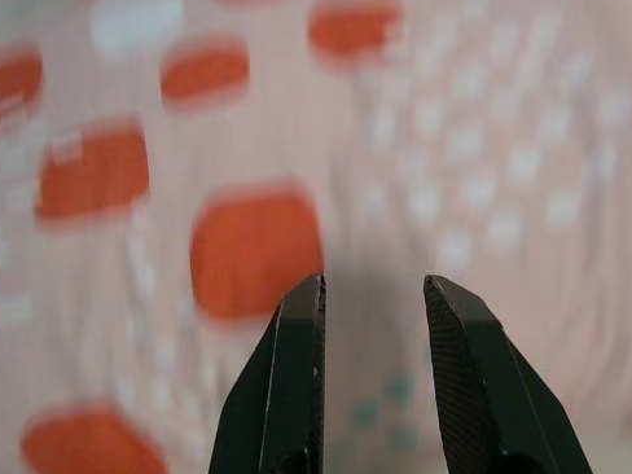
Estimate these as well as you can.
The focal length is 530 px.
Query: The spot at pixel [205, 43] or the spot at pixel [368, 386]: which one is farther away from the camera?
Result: spot at pixel [205, 43]
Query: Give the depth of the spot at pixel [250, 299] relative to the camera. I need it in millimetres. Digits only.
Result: 212
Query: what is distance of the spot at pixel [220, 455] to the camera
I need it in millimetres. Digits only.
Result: 69
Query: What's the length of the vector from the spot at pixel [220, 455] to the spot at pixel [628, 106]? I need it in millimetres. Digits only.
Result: 208
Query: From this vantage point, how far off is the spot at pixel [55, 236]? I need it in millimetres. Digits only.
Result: 231
